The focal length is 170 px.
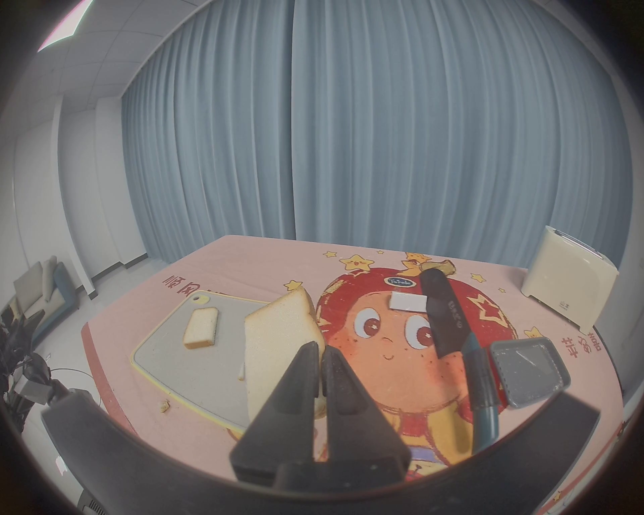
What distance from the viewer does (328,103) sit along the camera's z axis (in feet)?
2.31

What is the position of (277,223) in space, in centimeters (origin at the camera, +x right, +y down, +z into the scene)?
(-29.1, -22.8, 112.2)

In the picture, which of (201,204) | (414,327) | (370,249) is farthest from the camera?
(201,204)

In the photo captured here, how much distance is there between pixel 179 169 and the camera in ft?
3.99

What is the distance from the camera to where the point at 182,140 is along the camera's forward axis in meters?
1.07

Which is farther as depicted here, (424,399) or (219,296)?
(219,296)

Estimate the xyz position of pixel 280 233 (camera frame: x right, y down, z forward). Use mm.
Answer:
(-267, -156, 1125)

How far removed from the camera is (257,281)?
1.185 feet

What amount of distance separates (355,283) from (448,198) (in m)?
0.77

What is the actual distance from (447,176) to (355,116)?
1.837ft

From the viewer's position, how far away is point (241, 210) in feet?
3.88

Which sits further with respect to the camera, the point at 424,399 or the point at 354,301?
the point at 354,301

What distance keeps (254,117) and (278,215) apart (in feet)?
2.09

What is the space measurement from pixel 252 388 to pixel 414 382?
0.18 metres

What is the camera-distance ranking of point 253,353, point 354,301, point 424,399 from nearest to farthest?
point 253,353
point 424,399
point 354,301

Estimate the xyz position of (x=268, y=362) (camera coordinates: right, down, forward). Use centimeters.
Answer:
(-3.1, 6.0, 8.9)

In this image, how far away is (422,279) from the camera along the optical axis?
0.28m

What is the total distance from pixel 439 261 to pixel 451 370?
0.32m

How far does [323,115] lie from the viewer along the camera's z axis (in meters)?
0.76

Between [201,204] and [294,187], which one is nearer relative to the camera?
[294,187]

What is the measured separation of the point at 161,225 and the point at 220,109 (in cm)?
159.6

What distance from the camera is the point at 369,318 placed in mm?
263

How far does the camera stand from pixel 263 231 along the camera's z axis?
3.879 ft
